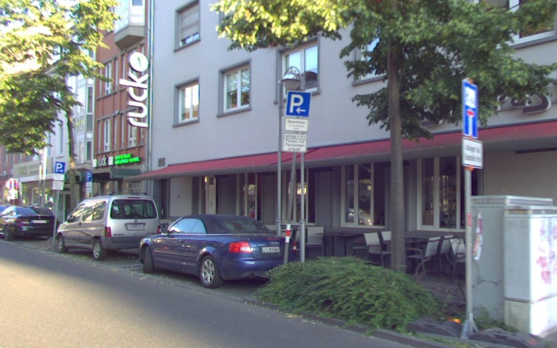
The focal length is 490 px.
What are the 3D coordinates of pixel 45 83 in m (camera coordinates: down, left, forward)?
(-2.90, 7.64, 17.44)

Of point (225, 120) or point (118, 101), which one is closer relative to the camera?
point (225, 120)

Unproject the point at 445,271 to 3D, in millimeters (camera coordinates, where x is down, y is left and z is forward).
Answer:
(2096, -3687, 10332)

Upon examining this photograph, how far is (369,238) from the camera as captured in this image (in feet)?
40.0

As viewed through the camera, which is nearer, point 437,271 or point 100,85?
point 437,271

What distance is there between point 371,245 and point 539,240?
558 centimetres

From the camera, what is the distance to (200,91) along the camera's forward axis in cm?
1912

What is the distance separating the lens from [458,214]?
34.2 feet

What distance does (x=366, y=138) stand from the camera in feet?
40.9

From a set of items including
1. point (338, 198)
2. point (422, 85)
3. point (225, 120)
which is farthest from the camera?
point (225, 120)

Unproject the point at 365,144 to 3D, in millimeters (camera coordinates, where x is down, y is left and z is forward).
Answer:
(-728, -2191, 12105)

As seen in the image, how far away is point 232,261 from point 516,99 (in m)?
6.31

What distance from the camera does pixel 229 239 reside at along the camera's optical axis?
9.01 meters

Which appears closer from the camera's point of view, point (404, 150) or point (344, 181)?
point (404, 150)

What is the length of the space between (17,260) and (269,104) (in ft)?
27.0

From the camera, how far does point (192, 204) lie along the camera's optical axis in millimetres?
19217

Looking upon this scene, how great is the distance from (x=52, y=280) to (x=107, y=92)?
17.7 m

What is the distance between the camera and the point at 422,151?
343 inches

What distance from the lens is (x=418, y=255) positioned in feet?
36.0

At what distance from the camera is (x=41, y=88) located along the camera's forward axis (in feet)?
58.3

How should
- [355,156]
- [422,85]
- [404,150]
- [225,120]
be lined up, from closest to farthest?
[422,85] → [404,150] → [355,156] → [225,120]

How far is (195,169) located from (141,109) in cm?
673

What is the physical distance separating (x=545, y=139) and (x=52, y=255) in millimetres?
14387
